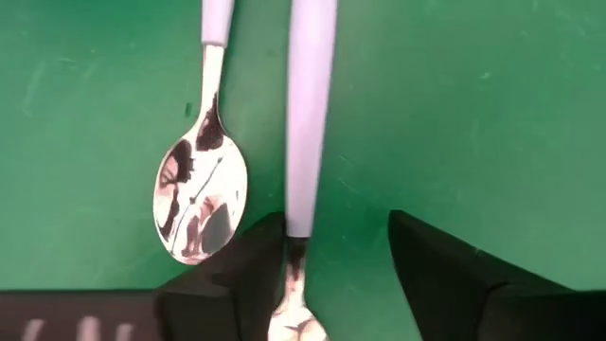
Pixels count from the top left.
Depth reading at the spot at x=199, y=65? I need it in meters. No need to be exact.
About 0.09 metres.
So how far away from us is the spot at x=367, y=193 in this picture? I need it in meters. No need to be exact.
About 0.10 metres.
Depth to the light blue spoon located at x=308, y=113, please. I need it in meters. No need to be exact.
About 0.09 metres.
Is the spot at x=83, y=207 less than 0.2 metres from the camera?
Yes.
Camera distance of the spot at x=266, y=129? I need it in meters. No need to be exact.
About 0.09 metres.
Estimate, in the real 3D scene, the distance from the light blue spoon located at x=308, y=113 to the spot at x=199, y=65. I need it in meters. No need to be exact.
About 0.04 metres.
